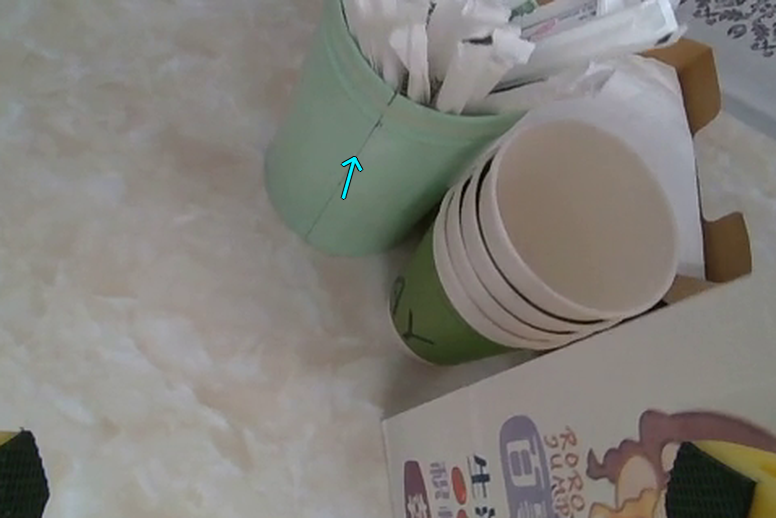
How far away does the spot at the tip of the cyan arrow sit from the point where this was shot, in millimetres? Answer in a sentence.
From the lens, the spot at the tip of the cyan arrow is about 298mm away.

